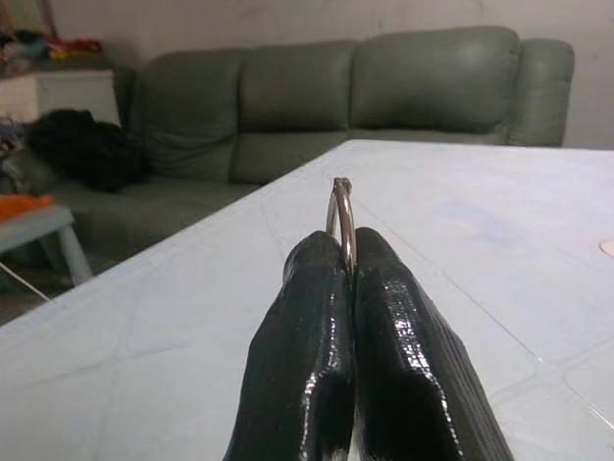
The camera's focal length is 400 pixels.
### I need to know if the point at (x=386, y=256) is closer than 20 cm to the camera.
Yes

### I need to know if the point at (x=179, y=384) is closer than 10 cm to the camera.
No

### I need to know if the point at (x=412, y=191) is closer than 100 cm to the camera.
Yes

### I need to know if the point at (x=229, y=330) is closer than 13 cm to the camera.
No

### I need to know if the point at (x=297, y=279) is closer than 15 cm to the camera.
Yes

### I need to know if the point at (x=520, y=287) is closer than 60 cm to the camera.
Yes

